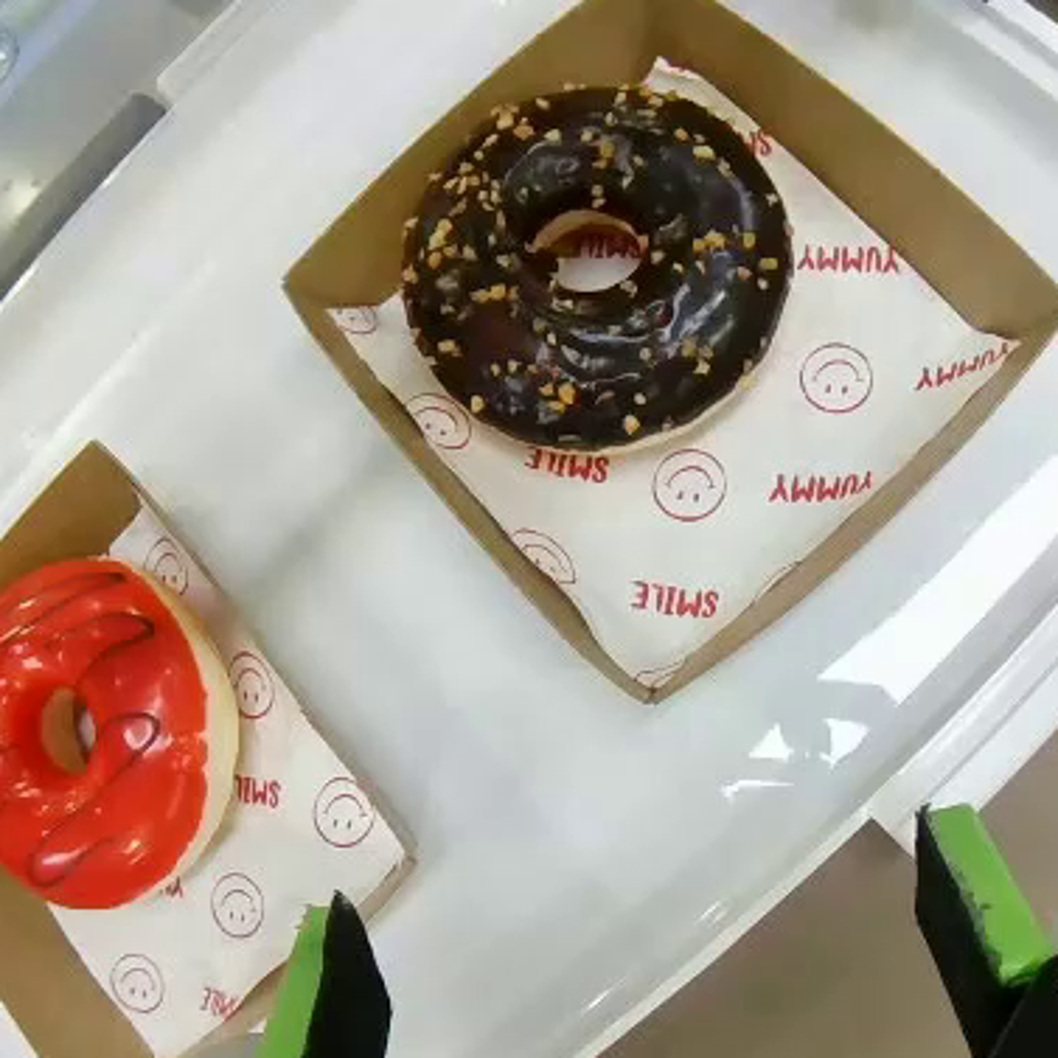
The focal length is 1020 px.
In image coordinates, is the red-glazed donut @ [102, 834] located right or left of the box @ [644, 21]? left
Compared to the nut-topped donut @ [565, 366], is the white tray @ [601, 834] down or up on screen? down
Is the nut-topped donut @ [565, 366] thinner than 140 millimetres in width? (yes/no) yes
